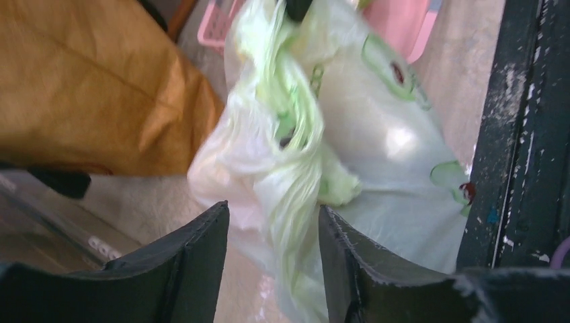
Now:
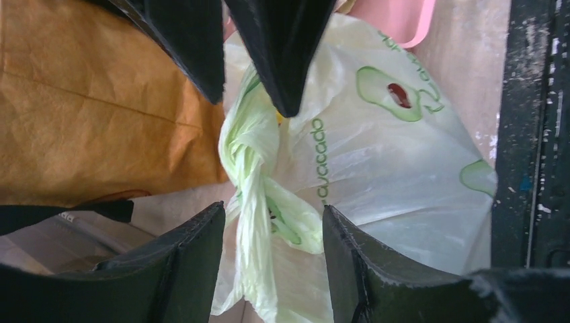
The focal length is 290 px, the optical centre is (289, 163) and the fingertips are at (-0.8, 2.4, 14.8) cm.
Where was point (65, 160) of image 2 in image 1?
[22, 110]
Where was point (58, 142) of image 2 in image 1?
[17, 86]
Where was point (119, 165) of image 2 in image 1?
[85, 131]
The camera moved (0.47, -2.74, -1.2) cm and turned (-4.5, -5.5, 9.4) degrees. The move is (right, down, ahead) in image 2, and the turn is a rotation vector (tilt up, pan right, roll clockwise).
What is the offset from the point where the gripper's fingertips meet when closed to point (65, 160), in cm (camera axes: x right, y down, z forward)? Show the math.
Match in image 1: (22, 110)
Lens distortion: small
Corrected for the turn = (22, 110) rotated by (4.5, 5.5, -9.4) degrees = (60, 131)
Shift in y = 131 - 160 = -29 px
Pixels from centre = 131 - 163 = -32 px
Depth = (focal length * move down - pixels from centre * move ahead) / shift = (290 * (-2.74) - (-32) * (-1.2)) / (-29) = (-794.6 - 38.4) / (-29) = -833 / (-29) = 28.7 cm
Right of the camera ~ -22.5 cm
Down from the camera ~ -0.3 cm
From the fingertips = (right, down, depth) - fingertips = (-22.5, -0.3, 28.7) - (-0.8, 2.4, 14.8) = (-21.7, -2.7, 13.9) cm
Between the fingers? no
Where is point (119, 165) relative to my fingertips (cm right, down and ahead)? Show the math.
Match in image 1: (85, 131)
Lens distortion: small
Corrected for the turn = (85, 131) rotated by (4.5, 5.5, -9.4) degrees = (119, 140)
Shift in y = 140 - 165 = -25 px
Pixels from centre = 140 - 163 = -23 px
Depth = (focal length * move down - pixels from centre * move ahead) / shift = (290 * (-2.74) - (-23) * (-1.2)) / (-25) = (-794.6 - 27.6) / (-25) = -822.2 / (-25) = 32.9 cm
Right of the camera ~ -19.5 cm
Down from the camera ~ 0.2 cm
From the fingertips = (right, down, depth) - fingertips = (-19.5, 0.2, 32.9) - (-0.8, 2.4, 14.8) = (-18.7, -2.2, 18.1) cm
Between the fingers? no
